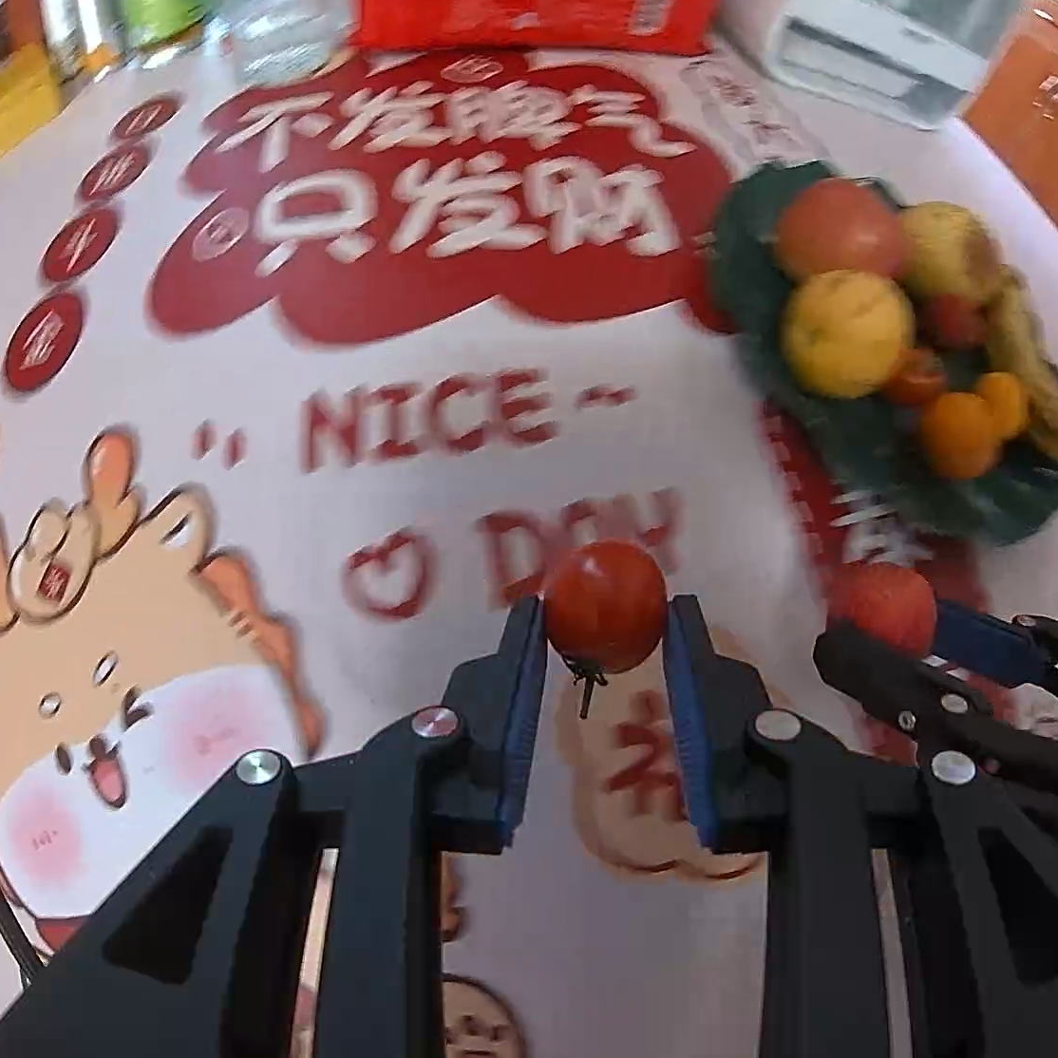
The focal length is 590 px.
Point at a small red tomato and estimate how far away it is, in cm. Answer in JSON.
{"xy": [606, 605], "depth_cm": 11.0}
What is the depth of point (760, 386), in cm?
24.2
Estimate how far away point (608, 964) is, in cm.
13.2
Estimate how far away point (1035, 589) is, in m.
0.230
